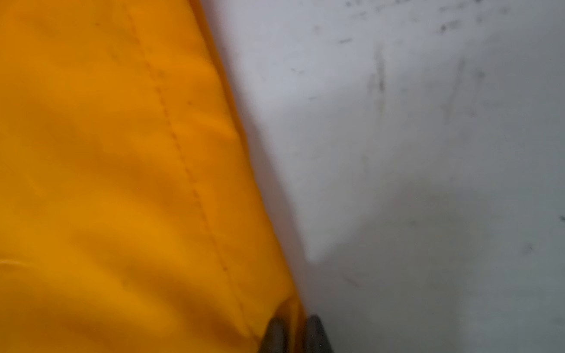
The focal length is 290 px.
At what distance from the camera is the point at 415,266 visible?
89 mm

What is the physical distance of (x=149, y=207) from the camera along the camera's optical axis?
97 mm

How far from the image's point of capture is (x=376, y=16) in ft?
0.281

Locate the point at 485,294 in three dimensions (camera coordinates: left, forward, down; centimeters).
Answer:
(-5.9, 8.4, 3.2)

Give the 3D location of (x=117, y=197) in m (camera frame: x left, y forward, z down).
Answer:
(0.053, 0.097, 0.006)

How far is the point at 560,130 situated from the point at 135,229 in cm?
12.8

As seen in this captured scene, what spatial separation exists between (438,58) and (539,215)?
50 millimetres

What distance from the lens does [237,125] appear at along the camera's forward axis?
96 millimetres

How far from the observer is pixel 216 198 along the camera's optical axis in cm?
9.7

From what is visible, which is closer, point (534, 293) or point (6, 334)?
point (534, 293)

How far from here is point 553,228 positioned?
77mm

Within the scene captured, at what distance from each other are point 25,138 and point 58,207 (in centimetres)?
2.5

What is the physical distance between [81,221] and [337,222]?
0.278 feet

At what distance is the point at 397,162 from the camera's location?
3.44 inches

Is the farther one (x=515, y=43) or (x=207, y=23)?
(x=207, y=23)

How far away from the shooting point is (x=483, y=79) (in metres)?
0.079

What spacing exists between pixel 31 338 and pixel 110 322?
0.109 ft

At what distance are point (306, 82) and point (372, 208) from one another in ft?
0.141

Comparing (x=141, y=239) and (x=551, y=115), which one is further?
(x=141, y=239)

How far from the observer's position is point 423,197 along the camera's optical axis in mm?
86

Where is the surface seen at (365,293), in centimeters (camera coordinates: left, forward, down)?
(-2.7, 9.4, 3.5)
